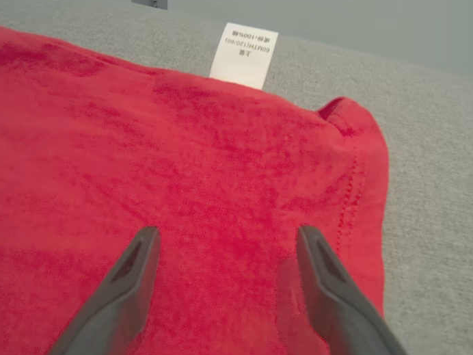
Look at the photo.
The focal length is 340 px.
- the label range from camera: 16 cm.
